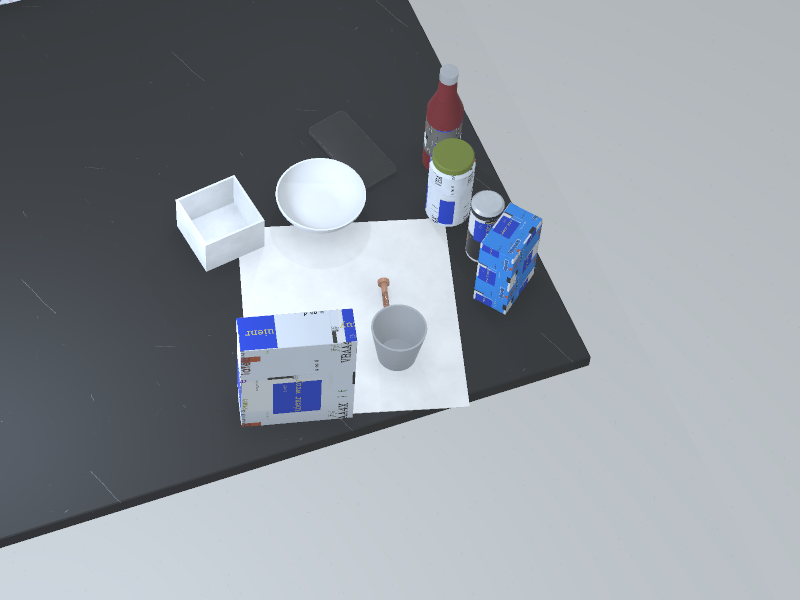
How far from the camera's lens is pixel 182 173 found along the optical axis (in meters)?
3.77

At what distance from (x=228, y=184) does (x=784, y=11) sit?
180.6cm

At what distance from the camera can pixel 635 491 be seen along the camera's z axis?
4.33 meters

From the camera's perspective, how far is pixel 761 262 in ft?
15.23

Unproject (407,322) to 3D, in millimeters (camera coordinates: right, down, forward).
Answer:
(12, 35, 3573)

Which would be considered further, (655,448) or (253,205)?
(655,448)

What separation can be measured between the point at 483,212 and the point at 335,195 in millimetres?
291

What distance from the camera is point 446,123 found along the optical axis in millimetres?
3686

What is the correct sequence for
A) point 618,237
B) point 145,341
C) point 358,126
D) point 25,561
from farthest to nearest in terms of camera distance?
point 618,237, point 25,561, point 358,126, point 145,341

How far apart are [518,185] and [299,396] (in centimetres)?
138.7

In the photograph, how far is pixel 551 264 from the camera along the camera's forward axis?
181.68 inches

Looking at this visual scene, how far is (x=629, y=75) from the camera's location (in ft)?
16.09

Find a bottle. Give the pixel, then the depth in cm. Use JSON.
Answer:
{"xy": [443, 112], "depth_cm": 367.3}

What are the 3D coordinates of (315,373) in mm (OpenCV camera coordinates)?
(-126, 110, 3403)

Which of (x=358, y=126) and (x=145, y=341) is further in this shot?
(x=358, y=126)

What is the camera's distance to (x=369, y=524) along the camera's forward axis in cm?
426.1

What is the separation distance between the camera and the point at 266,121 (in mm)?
3843

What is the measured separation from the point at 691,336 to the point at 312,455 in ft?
2.64

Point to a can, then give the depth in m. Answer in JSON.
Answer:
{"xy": [482, 219], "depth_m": 3.600}
